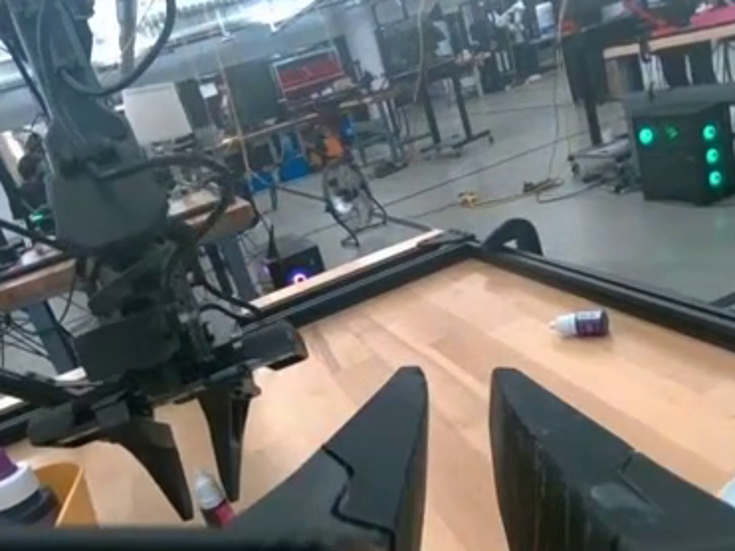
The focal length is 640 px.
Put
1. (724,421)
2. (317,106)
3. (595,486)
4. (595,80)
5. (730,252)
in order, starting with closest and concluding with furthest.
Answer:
(595,486) → (724,421) → (730,252) → (595,80) → (317,106)

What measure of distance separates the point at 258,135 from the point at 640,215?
2499 mm

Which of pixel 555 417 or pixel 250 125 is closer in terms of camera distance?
pixel 555 417

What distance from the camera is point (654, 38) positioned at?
352.1 centimetres

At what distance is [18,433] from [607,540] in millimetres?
773

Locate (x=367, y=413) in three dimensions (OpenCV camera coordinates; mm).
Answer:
(0, 18, 85)

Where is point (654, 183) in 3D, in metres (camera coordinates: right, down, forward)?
(1.628, -0.521, 3.561)

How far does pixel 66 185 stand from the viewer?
0.384m

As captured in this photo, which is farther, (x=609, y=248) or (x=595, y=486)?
(x=609, y=248)

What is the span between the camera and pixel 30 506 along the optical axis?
14.10 inches

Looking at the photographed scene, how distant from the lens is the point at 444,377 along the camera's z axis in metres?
0.538

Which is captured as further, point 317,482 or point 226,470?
point 226,470

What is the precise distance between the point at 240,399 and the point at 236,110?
415.4 centimetres

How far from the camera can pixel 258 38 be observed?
4374mm

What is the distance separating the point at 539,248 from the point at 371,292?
0.214m

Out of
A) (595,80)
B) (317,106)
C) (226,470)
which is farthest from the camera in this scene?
(317,106)

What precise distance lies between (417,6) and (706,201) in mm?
2435

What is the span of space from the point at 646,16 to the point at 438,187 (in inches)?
65.59

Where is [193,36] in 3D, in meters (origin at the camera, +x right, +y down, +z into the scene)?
(-1.118, -1.539, 4.261)

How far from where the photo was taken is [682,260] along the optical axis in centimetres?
275.1

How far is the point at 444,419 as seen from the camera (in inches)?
18.72

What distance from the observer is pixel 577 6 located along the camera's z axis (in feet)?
13.086

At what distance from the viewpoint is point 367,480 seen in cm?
6.7
